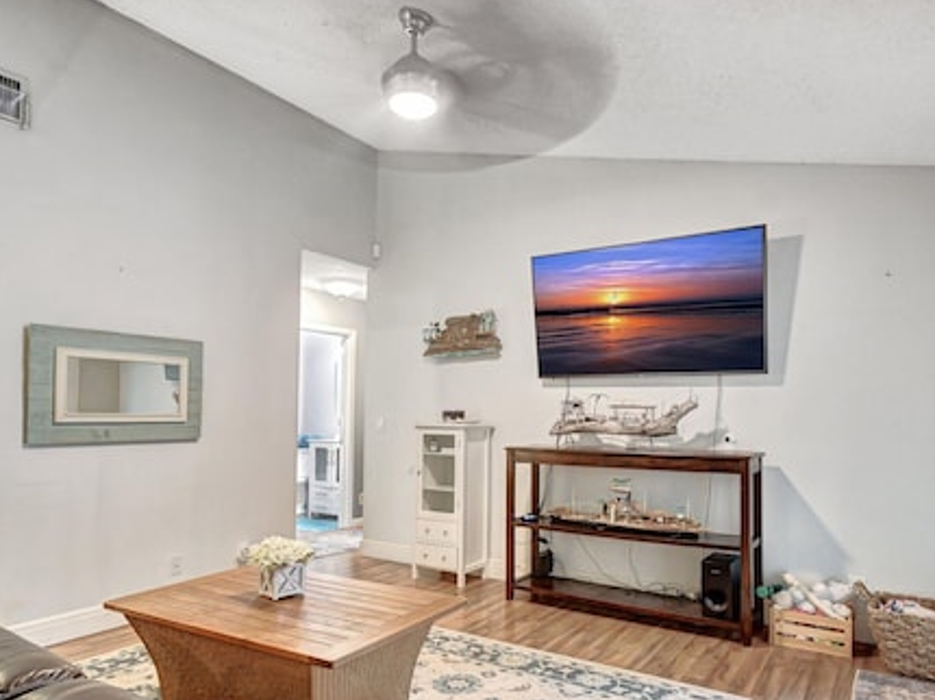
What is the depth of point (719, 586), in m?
3.605
